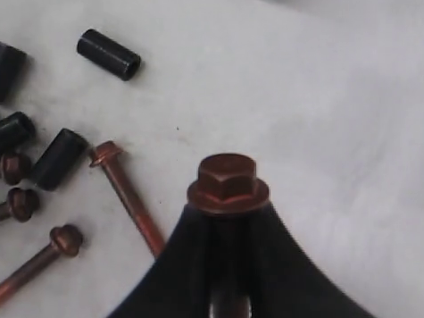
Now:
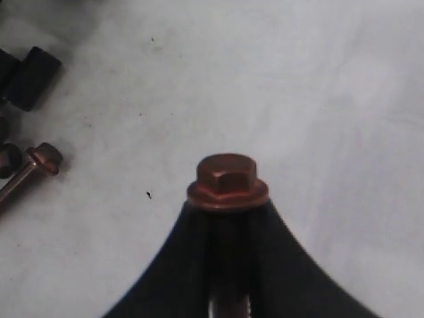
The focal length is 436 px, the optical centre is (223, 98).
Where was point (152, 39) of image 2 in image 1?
[177, 128]
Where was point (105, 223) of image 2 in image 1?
hidden
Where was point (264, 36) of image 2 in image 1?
[286, 137]
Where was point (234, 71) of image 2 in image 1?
hidden
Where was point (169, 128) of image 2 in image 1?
hidden
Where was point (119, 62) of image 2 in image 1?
[143, 148]
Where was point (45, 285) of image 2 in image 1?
out of view
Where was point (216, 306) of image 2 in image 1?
on the gripper
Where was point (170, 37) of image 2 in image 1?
[195, 127]
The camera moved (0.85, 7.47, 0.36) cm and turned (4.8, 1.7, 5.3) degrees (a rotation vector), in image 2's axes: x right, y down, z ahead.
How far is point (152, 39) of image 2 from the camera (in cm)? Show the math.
Match in image 1: (177, 128)
Lens distortion: small
Corrected for the turn = (177, 128) rotated by (-4.8, -1.7, -5.3) degrees = (168, 170)
Disparity in y = 170 - 39 = 131 px
Pixels from centre = 170 - 98 = 72 px
Depth = (focal length * move down - pixels from centre * move ahead) / disparity = (436 * 7.47 - 72 * 0.36) / 131 = (3256.92 - 25.92) / 131 = 3231 / 131 = 24.7 cm
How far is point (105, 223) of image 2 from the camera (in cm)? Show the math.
Match in image 1: hidden, so can't triangulate
Depth ~ 22.7 cm
